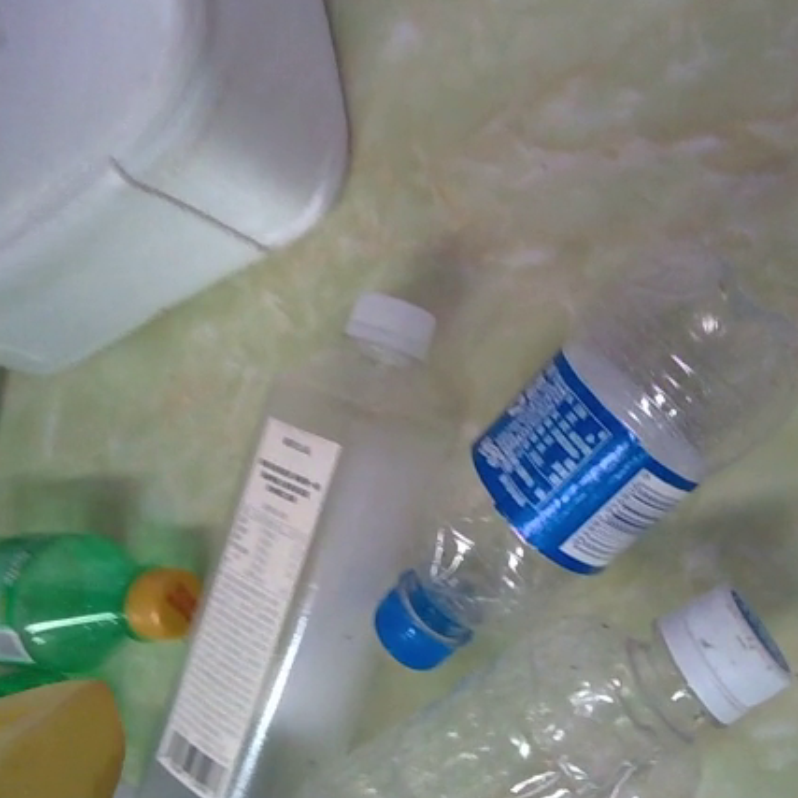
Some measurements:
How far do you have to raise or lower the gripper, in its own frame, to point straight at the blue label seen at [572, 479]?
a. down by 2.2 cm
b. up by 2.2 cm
a. down by 2.2 cm
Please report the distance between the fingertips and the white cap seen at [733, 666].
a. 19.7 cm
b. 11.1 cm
b. 11.1 cm
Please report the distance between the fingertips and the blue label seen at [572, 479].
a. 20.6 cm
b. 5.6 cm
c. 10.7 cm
c. 10.7 cm
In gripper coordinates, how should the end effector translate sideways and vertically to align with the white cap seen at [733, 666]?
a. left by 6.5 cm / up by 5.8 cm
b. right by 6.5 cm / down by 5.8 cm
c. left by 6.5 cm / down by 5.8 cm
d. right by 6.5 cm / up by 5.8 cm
b. right by 6.5 cm / down by 5.8 cm
